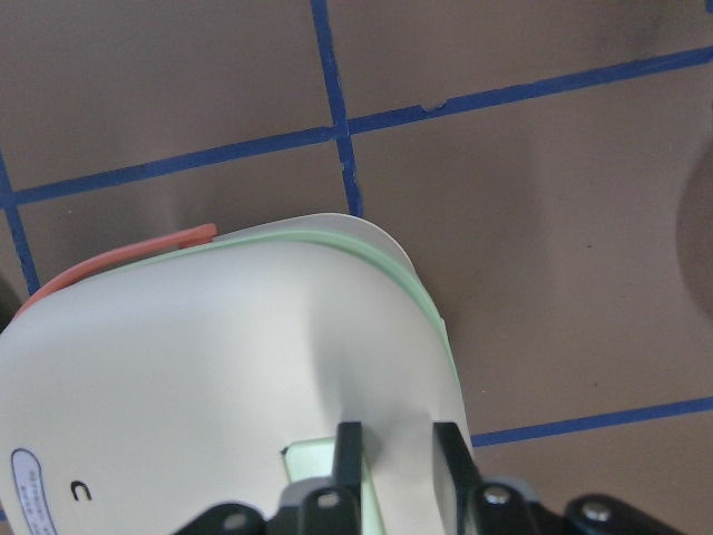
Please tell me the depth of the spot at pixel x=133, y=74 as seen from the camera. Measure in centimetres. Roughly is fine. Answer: 34 centimetres
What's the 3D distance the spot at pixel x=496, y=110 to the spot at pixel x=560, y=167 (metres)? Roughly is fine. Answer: 0.06 metres
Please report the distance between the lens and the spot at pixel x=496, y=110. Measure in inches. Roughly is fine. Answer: 13 inches
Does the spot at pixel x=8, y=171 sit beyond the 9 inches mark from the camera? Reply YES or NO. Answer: YES
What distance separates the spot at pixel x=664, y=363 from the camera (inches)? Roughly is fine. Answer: 14 inches
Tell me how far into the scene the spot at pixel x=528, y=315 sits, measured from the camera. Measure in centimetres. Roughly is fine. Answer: 36 centimetres
